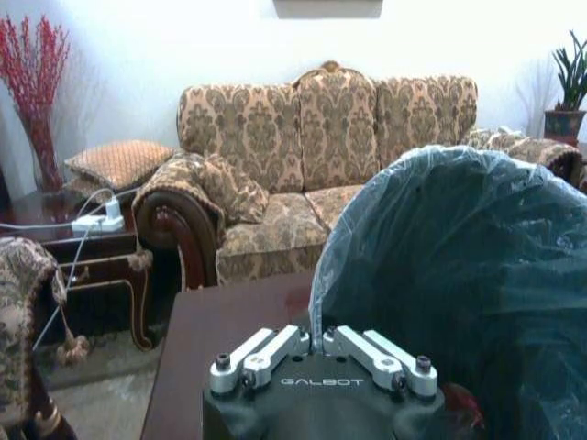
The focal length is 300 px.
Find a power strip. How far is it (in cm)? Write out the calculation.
Pixel: (106, 225)
Edge pixels: (71, 223), (123, 223)
Size in the image = 123 − 71 = 52 px
Actual size ≈ 23.5 cm
Distance from the camera = focal length × actual size / size in the image = 300 × 23.5 / 52 = 135.6 cm
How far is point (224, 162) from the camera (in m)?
1.626
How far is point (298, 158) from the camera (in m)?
1.935
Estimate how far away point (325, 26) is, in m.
2.113
